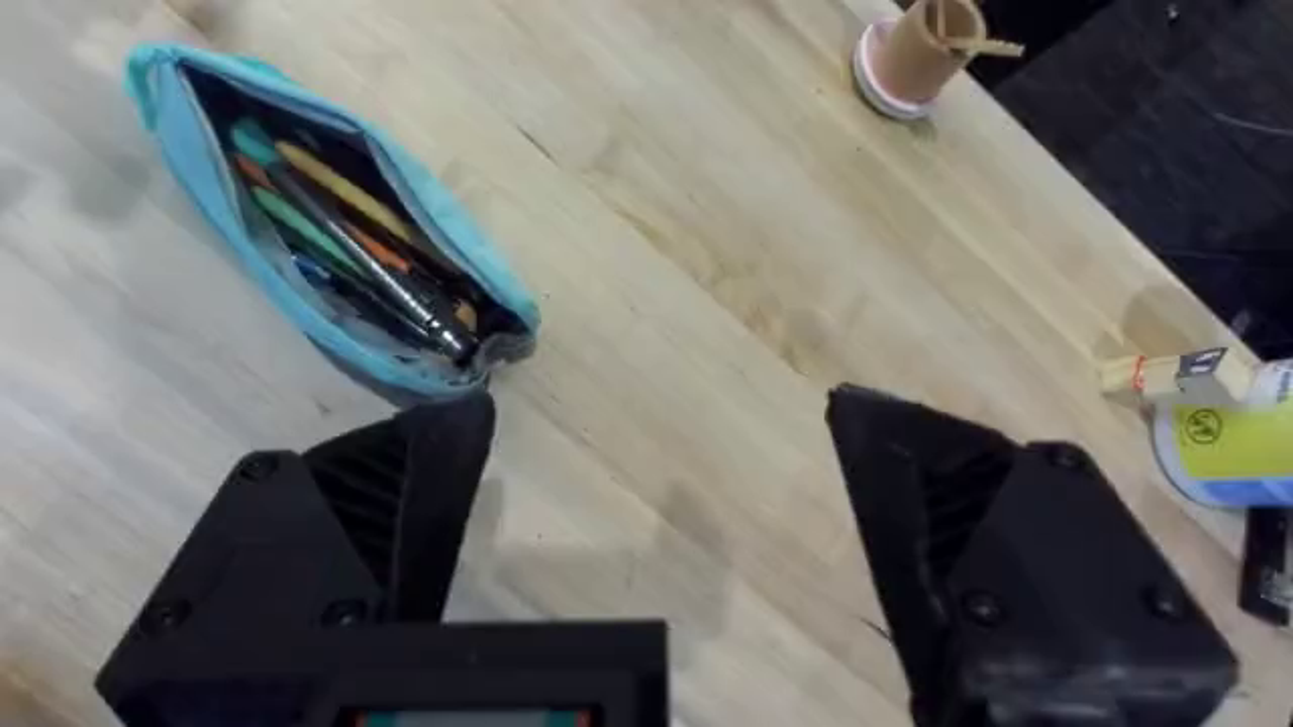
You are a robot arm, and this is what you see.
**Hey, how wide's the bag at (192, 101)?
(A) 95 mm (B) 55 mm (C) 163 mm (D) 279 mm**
(A)

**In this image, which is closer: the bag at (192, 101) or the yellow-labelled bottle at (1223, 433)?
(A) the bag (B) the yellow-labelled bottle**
(A)

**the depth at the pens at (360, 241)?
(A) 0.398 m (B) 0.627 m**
(A)

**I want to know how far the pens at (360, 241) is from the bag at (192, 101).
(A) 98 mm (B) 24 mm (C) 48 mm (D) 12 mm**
(A)

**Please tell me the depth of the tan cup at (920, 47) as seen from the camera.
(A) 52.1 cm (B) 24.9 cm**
(A)

